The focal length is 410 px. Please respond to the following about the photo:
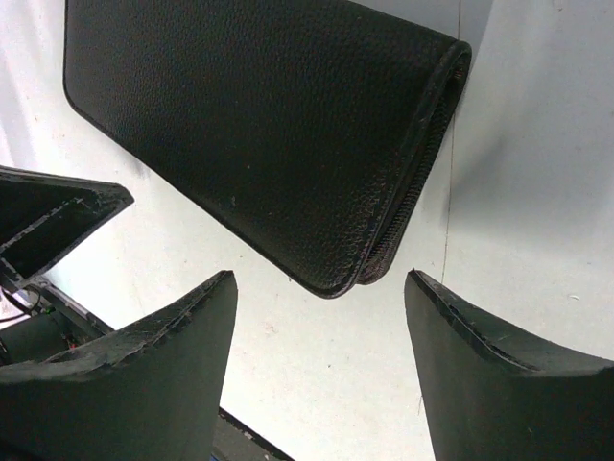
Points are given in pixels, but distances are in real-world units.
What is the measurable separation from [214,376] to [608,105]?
5.35 inches

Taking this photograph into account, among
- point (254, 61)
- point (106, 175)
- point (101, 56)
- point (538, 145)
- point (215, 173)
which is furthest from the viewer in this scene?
point (106, 175)

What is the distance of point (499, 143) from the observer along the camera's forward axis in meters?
0.134

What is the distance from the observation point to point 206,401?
112mm

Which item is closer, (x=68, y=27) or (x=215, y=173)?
(x=215, y=173)

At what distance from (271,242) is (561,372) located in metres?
0.134

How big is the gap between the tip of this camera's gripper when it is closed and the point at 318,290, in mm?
22

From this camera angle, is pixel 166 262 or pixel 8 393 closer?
pixel 8 393

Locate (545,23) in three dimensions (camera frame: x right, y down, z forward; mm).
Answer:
(69, -60, 116)

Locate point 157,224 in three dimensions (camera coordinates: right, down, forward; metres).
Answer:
(-0.105, -0.004, 0.295)

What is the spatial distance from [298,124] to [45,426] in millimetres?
124

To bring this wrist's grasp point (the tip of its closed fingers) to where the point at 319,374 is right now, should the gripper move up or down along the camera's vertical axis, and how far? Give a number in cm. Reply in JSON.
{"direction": "down", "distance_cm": 6.2}

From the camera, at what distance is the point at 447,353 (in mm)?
99

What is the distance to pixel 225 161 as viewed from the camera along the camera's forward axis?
0.606 feet

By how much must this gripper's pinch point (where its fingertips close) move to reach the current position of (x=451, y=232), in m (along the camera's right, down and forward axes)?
(0.050, -0.017, 0.005)

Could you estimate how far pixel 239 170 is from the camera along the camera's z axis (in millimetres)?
180

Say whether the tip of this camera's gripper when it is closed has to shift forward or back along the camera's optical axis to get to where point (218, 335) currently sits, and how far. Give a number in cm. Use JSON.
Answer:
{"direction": "back", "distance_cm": 2.6}

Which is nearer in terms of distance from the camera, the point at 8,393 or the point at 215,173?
the point at 8,393

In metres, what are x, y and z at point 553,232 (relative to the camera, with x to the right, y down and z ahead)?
(0.081, 0.001, 0.131)

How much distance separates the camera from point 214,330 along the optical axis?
0.393 feet

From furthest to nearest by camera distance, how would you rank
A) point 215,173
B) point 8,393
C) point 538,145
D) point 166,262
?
point 166,262 → point 215,173 → point 538,145 → point 8,393

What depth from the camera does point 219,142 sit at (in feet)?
0.604

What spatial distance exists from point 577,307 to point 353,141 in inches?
3.67

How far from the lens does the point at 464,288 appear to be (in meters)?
0.158

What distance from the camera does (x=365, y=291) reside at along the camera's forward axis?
190mm

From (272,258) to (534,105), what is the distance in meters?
0.116

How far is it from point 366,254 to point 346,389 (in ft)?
0.339
